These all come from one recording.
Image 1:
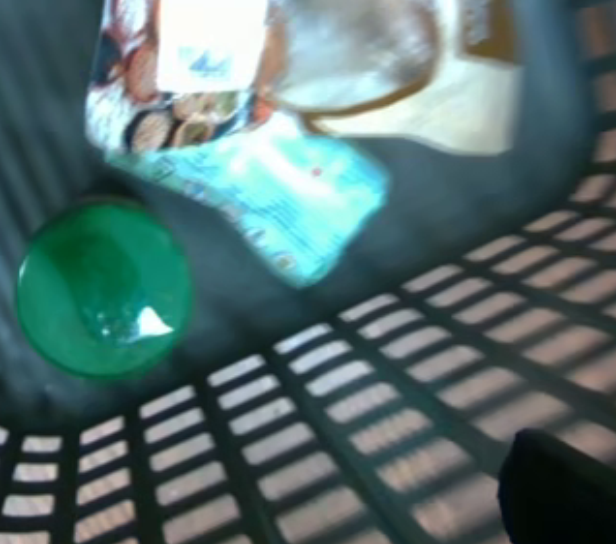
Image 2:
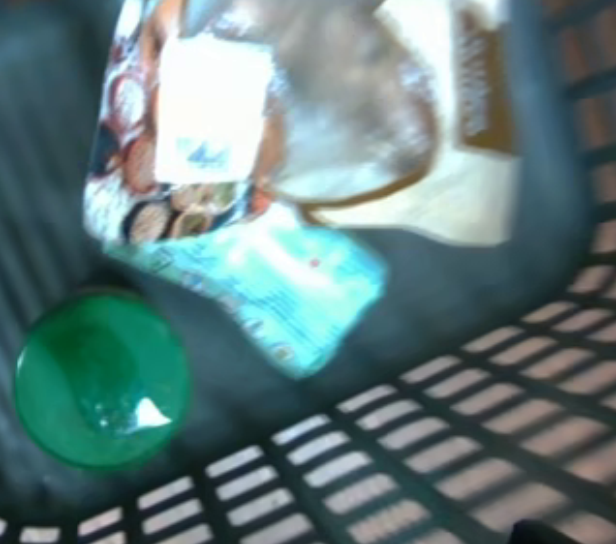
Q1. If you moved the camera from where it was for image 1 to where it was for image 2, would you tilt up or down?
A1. up

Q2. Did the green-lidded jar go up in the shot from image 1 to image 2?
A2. no

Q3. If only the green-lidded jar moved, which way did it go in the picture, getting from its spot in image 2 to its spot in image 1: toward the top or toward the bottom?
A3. toward the top

